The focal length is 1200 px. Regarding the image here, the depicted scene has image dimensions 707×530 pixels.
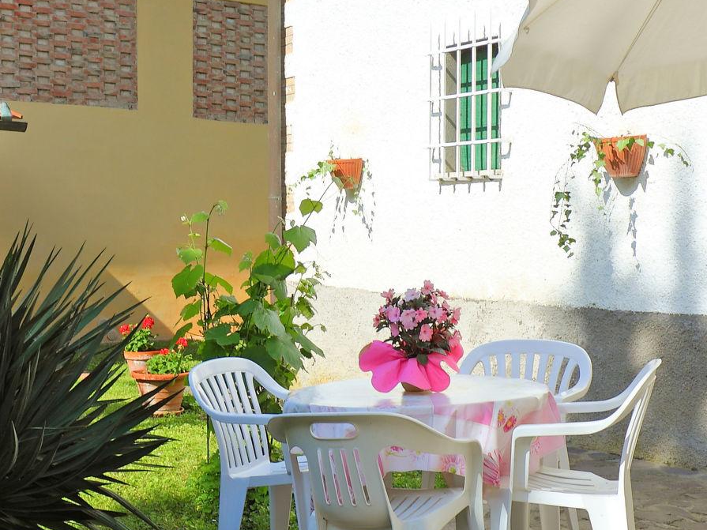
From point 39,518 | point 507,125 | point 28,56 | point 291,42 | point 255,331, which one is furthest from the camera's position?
point 28,56

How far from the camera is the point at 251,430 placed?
5.17m

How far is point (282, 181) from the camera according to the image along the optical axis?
1089cm

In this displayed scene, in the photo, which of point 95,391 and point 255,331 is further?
point 255,331

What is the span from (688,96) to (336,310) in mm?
5547

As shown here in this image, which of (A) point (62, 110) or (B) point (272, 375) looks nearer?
(B) point (272, 375)

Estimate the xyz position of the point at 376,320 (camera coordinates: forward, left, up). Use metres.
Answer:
(4.61, -0.09, -0.21)

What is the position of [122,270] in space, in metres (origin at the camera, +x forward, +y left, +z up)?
(14.53, 2.79, -0.07)

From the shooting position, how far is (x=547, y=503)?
14.5ft

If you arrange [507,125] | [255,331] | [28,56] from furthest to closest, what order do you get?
[28,56] > [507,125] > [255,331]

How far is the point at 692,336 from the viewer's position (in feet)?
23.3

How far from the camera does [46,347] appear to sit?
169 inches

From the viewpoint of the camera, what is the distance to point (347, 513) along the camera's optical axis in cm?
410

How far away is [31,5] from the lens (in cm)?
1406

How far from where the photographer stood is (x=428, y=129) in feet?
30.3

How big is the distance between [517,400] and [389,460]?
604 mm

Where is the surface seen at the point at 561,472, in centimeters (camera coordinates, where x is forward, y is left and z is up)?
(471, -82, -82)

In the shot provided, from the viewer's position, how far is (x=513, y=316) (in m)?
8.44

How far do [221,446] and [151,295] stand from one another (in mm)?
9913

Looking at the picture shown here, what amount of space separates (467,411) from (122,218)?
427 inches

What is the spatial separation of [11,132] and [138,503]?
27.0 feet

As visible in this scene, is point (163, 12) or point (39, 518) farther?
point (163, 12)

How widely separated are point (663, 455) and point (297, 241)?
258cm
